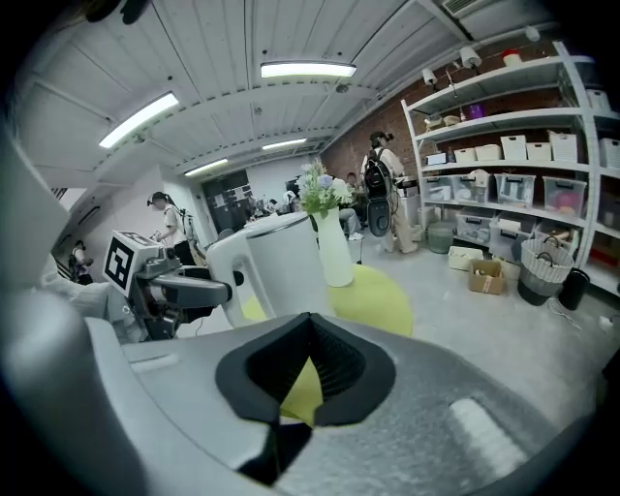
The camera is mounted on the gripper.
In this picture, how far from the camera is the kettle @ (277, 263), in centimeters? Number only.
Answer: 20
Of the spot at (413, 157) and the spot at (252, 164), is the latter farther from the camera?
Answer: Yes
If I'm looking through this camera, how far away is the spot at (297, 251), in centimeters? Number only.
Answer: 21
Which is farther away in this picture, the spot at (347, 313) or the spot at (443, 252)?
Answer: spot at (443, 252)
What is the distance between the camera and the spot at (335, 310), in centimeters? Number only.
Answer: 33
